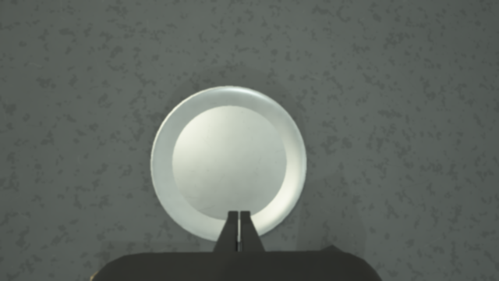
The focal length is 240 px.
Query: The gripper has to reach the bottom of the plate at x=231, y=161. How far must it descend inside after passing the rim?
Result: About 0.9 centimetres.
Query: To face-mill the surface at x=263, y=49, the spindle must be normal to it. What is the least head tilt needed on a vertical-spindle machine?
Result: About 0°.
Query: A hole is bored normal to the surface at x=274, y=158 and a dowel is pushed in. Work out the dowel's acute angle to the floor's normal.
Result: About 0°.
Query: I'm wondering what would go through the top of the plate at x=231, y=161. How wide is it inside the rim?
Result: About 16.0 centimetres.
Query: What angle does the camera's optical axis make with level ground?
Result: About 80°.
